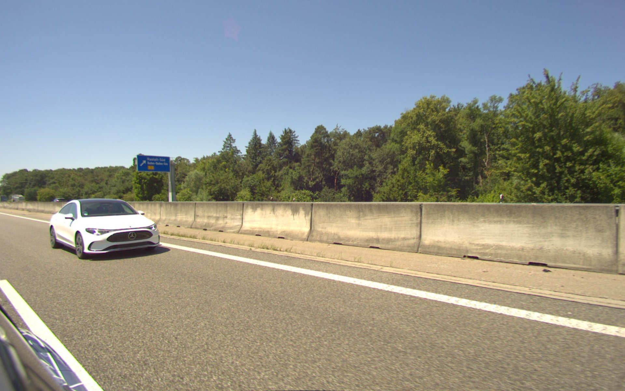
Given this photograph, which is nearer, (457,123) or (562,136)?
(562,136)

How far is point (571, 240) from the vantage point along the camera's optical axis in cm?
604

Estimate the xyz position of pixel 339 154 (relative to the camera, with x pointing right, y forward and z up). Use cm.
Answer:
(738, 7634, 910)

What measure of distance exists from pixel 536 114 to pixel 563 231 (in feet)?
70.5

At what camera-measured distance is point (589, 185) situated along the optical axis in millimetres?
22089

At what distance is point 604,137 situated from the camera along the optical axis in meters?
22.1

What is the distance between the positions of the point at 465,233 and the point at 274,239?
19.4ft

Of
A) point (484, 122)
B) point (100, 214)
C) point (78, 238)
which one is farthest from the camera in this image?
point (484, 122)

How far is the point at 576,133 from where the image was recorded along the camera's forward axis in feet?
72.9

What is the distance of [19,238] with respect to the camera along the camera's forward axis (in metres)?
12.9

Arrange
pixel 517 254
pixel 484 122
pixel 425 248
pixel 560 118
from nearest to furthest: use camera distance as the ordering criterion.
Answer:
pixel 517 254
pixel 425 248
pixel 560 118
pixel 484 122

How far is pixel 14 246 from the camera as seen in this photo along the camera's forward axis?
1055 cm

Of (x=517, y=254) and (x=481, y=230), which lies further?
(x=481, y=230)

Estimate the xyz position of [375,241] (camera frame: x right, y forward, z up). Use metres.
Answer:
(1.77, 8.55, -1.20)

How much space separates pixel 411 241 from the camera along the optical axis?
7958mm

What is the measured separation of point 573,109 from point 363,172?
161 feet

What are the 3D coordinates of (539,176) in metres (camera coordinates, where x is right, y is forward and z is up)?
(16.99, 23.85, 1.28)

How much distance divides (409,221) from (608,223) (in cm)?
366

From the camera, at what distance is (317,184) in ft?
249

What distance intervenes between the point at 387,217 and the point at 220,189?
54834 mm

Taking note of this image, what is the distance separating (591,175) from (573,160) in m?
1.94

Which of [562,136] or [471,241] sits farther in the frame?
[562,136]

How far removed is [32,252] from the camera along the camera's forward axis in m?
9.16
